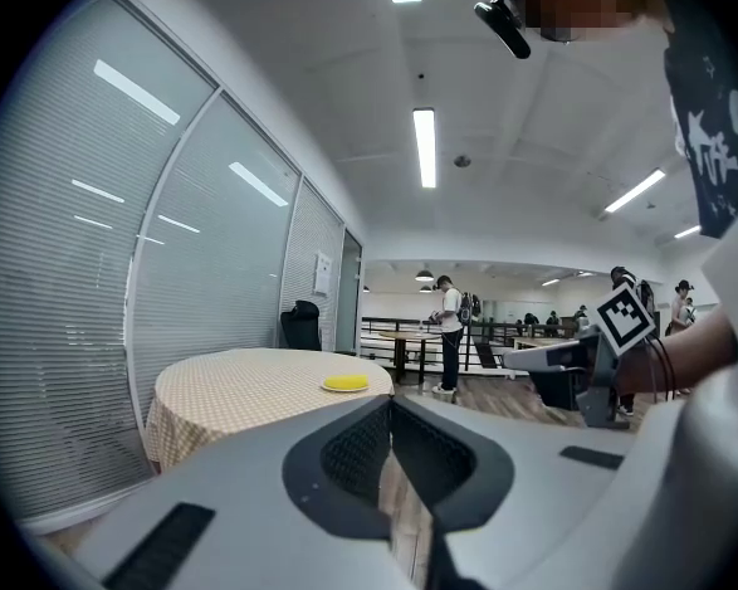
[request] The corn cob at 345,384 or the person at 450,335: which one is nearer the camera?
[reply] The closer one is the corn cob.
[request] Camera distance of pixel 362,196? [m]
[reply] Estimated at 3.426 m.
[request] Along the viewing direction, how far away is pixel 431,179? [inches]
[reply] 88.4 in from the camera.
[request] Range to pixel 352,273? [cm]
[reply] It's roughly 345.9 cm from the lens.
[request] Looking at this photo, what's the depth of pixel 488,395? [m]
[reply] About 2.059 m from the camera.
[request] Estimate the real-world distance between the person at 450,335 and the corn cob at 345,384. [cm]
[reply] I'd say 211.6 cm.
